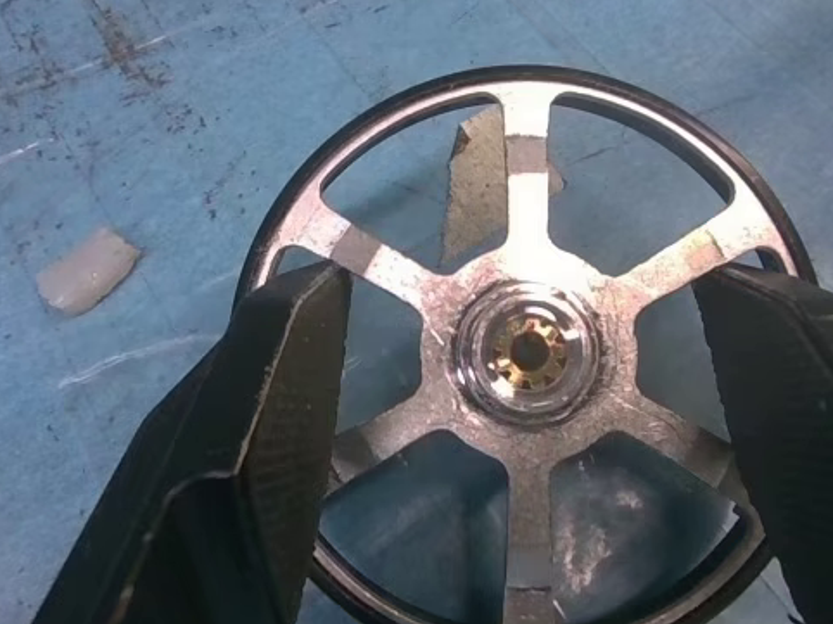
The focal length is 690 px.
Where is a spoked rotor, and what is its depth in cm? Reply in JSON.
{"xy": [527, 348], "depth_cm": 9.7}
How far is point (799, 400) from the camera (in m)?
0.074
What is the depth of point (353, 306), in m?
0.124
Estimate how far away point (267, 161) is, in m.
0.139
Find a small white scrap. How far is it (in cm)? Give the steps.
Position in the image: (83, 270)
Edges: (47, 304), (130, 244)
Size in pixels = √((130 - 47)² + (304 - 244)²) = 102 px
True size ≈ 1.8 cm
Depth = focal length × true size / size in pixels = 690 × 1.8 / 102 = 12.2 cm
